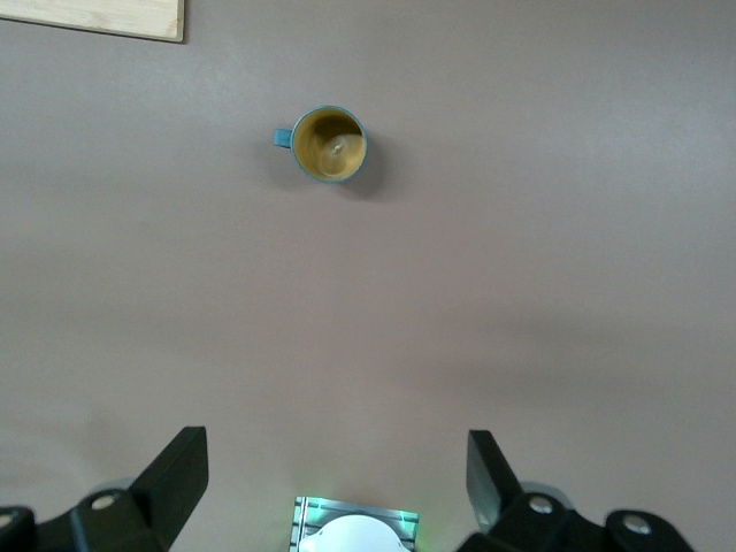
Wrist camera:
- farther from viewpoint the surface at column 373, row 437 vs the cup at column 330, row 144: surface at column 373, row 437
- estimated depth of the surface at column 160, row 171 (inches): 23.3
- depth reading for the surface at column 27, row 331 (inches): 25.6
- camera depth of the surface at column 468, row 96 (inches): 21.9
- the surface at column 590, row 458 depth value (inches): 26.2
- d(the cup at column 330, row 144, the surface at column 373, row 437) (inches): 16.8
